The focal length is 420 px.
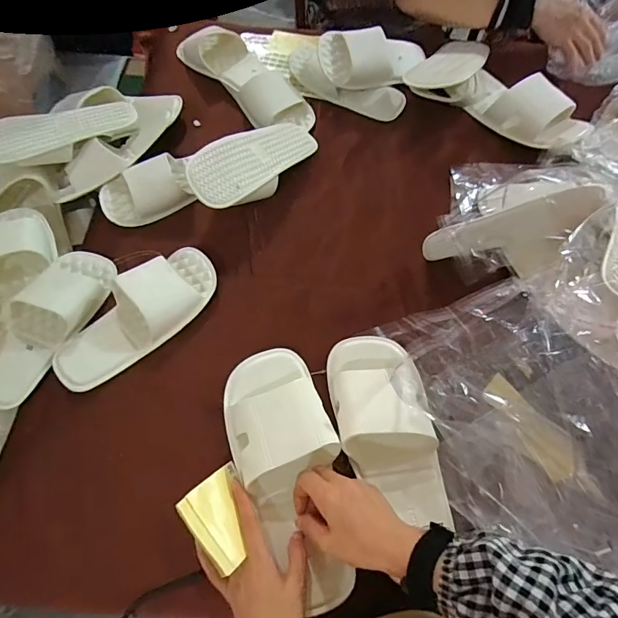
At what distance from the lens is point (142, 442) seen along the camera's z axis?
0.52 meters

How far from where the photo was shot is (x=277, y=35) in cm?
80.3

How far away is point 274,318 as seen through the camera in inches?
22.79

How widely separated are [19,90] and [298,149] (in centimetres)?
53.8

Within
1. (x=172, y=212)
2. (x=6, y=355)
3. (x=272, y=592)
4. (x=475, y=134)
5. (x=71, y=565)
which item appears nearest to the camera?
(x=272, y=592)

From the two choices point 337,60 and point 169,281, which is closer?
point 169,281

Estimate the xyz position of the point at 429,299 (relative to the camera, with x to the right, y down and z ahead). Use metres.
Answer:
(0.171, -0.014, 0.592)

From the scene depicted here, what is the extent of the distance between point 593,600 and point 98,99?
88.7 centimetres

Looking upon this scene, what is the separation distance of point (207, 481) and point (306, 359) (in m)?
0.19

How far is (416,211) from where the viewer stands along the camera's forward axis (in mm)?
656

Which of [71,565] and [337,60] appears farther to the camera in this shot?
[337,60]

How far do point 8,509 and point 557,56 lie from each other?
1.09 metres

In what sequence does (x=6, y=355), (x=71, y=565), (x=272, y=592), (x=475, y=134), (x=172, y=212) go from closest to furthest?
(x=272, y=592), (x=71, y=565), (x=6, y=355), (x=172, y=212), (x=475, y=134)

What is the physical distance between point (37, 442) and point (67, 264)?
244 mm

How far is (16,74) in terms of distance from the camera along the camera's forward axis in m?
0.74

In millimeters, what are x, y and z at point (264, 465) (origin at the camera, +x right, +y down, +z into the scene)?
(-49, 171, 455)

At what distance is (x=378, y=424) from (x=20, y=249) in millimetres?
543

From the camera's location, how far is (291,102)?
2.322ft

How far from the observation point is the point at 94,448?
0.51 m

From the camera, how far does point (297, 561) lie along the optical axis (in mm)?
420

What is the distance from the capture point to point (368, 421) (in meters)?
0.47

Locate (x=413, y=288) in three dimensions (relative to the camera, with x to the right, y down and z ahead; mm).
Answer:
(151, -30, 605)
